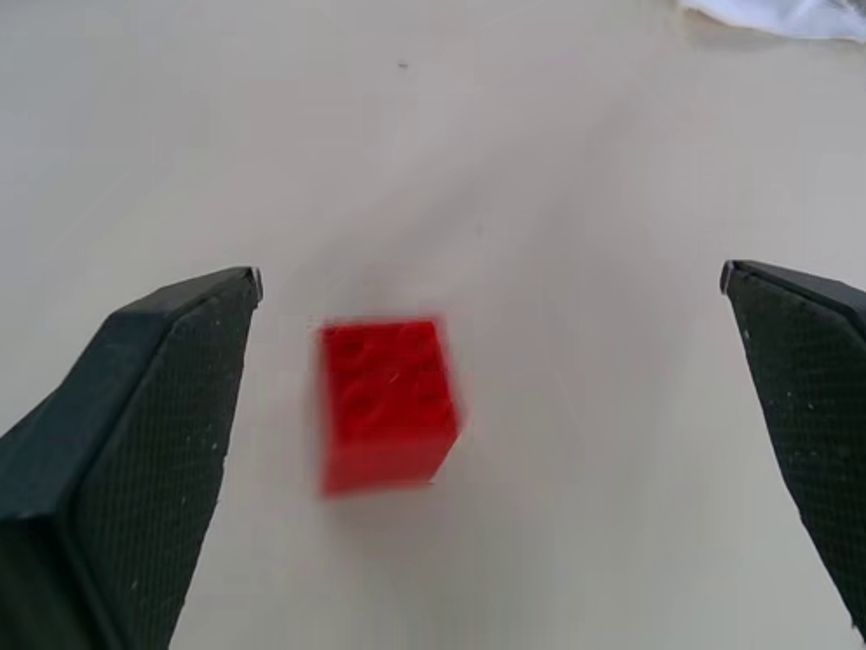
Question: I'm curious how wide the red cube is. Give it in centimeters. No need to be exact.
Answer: 3

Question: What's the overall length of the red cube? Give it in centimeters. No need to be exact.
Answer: 4

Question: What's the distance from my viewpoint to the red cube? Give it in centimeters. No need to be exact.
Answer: 16

